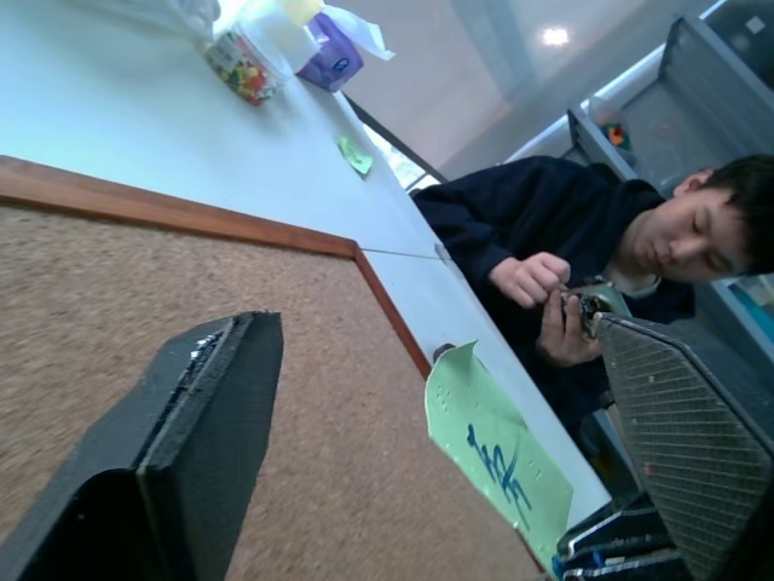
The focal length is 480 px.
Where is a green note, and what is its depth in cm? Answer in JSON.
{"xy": [358, 160], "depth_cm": 57.2}
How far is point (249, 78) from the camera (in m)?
0.369
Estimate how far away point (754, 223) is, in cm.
70.3
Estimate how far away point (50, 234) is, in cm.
15.3
